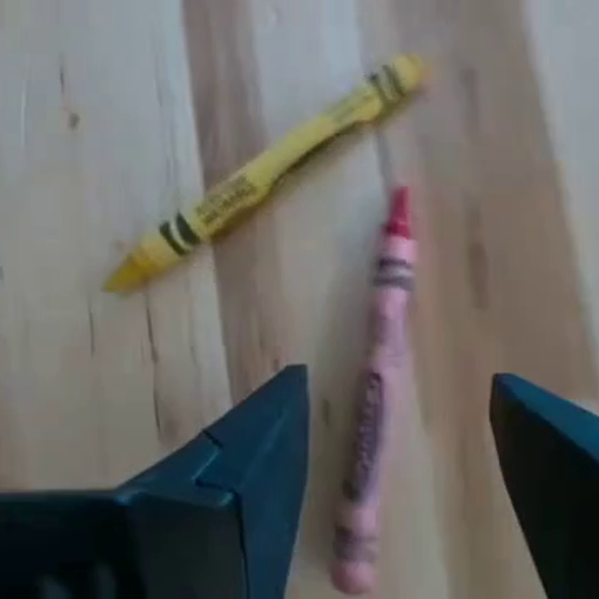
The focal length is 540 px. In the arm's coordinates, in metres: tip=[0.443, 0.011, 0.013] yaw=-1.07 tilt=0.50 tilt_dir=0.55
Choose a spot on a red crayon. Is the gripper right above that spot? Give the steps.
Red crayon: at (376, 400)
Where the gripper would land: (409, 389)
Gap right in the picture ≈ -0.008 m
Gap up in the picture ≈ -0.002 m
Picture right, in the arm's axes = (cos(yaw), sin(yaw)) = (cos(-1.07), sin(-1.07)) = (0.480, -0.877)
Picture up, in the arm's axes = (-sin(yaw), cos(yaw)) = (0.877, 0.480)
Move = gap right × picture right + gap up × picture up = -0.008 × (0.480, -0.877) + (-0.002) × (0.877, 0.480) = (-0.006, 0.006) m
New position = tip + move = (0.443, 0.011) + (-0.006, 0.006) = (0.437, 0.017) m
Distance to move = √((-0.006)² + 0.006²) = 0.008 m
Lined up (within 0.02 m)? 0.008 < 0.02, so yes
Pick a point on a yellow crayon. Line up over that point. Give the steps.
Yellow crayon: at (263, 173)
Where the gripper would land: (409, 389)
Gap right in the picture ≈ -0.035 m
Gap up in the picture ≈ 0.051 m
Picture right, in the arm's axes = (cos(yaw), sin(yaw)) = (cos(-1.07), sin(-1.07)) = (0.480, -0.877)
Picture up, in the arm's axes = (-sin(yaw), cos(yaw)) = (0.877, 0.480)
Move = gap right × picture right + gap up × picture up = -0.035 × (0.480, -0.877) + 0.051 × (0.877, 0.480) = (0.028, 0.055) m
New position = tip + move = (0.443, 0.011) + (0.028, 0.055) = (0.471, 0.066) m
Distance to move = √(0.028² + 0.055²) = 0.062 m
Lined up before the move (within 0.02 m)? 0.062 ≥ 0.02, so no
